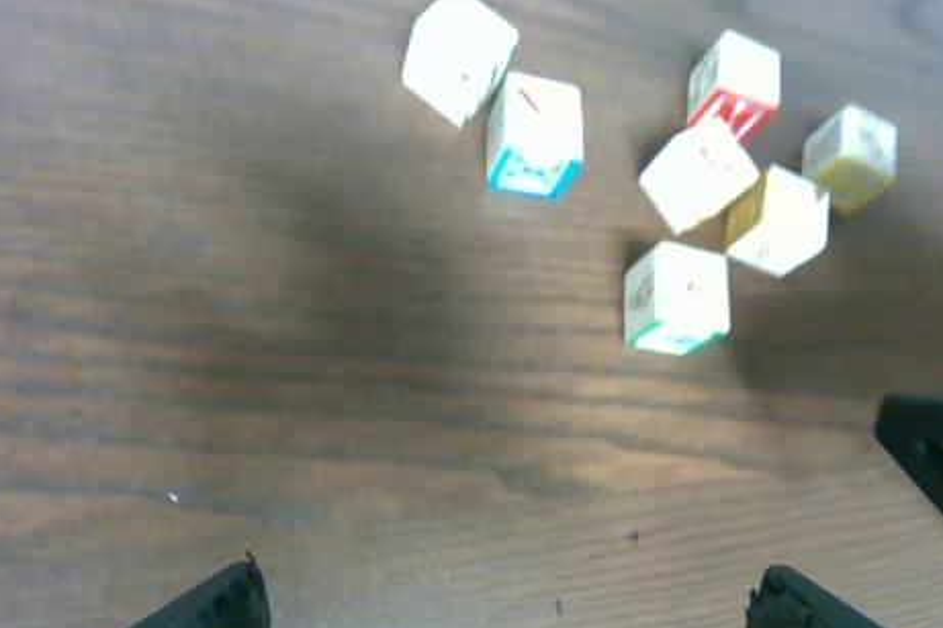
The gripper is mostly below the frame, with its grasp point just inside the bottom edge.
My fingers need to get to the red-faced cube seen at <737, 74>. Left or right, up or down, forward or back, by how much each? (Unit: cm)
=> 9.9 centimeters right; 6.0 centimeters up; 24.5 centimeters forward
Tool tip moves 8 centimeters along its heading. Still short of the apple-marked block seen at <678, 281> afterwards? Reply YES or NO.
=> YES
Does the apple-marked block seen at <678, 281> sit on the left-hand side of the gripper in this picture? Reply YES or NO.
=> NO
